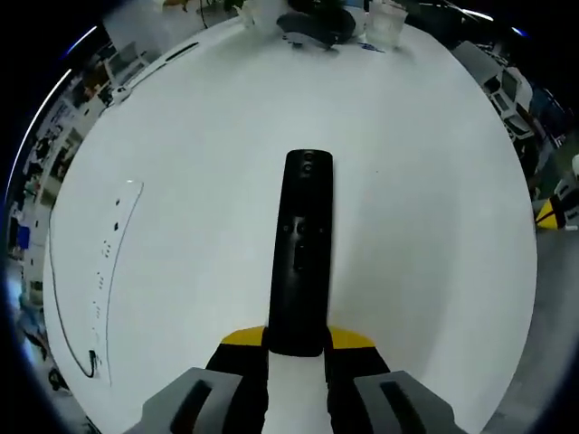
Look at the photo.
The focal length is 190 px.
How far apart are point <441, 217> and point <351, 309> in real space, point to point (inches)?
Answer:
4.6
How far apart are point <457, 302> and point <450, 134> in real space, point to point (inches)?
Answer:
8.2
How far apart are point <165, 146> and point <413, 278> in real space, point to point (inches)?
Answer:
11.6
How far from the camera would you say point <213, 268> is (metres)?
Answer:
0.136
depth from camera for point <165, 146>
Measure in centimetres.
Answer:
17.3
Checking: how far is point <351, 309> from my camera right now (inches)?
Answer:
4.9
